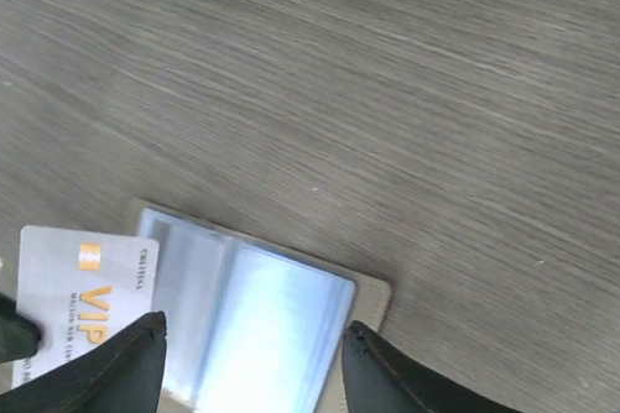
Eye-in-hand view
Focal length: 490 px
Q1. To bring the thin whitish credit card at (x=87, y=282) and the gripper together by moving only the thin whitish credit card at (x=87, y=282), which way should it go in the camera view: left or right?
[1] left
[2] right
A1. 2

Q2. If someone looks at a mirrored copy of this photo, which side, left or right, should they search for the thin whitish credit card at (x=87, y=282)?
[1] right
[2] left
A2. 1

